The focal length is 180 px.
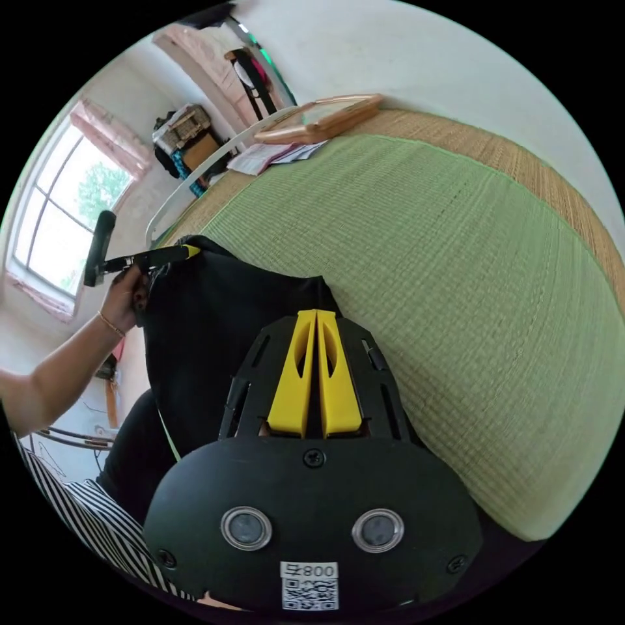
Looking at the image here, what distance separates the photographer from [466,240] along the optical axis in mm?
177

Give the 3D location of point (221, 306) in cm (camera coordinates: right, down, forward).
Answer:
(-14.3, -1.9, 25.4)

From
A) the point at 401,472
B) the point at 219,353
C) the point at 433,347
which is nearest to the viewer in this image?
the point at 401,472

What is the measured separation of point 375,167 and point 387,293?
276 millimetres

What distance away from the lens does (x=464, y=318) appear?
0.157 m

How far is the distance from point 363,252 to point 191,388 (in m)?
0.309

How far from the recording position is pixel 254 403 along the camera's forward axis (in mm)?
65

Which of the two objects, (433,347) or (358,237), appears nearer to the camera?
(433,347)

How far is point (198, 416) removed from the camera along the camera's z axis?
0.688ft

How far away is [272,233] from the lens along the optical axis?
30.6cm

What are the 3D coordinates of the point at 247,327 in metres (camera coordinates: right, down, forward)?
(-0.092, 0.012, 0.233)

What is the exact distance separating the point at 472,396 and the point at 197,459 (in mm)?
212

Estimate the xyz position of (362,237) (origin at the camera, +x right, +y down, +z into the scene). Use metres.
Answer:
(0.063, -0.110, 0.233)

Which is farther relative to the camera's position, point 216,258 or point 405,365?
point 216,258

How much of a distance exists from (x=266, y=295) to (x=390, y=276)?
159 millimetres

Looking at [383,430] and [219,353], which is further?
[219,353]

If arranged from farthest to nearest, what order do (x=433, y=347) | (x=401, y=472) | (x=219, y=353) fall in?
(x=219, y=353)
(x=433, y=347)
(x=401, y=472)

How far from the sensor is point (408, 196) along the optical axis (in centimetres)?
22.8

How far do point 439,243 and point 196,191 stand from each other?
2.765 meters

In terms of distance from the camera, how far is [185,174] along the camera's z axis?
149.6 centimetres

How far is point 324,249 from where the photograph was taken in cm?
25.0

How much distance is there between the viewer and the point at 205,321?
25.5 cm

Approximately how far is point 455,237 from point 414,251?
0.065 meters
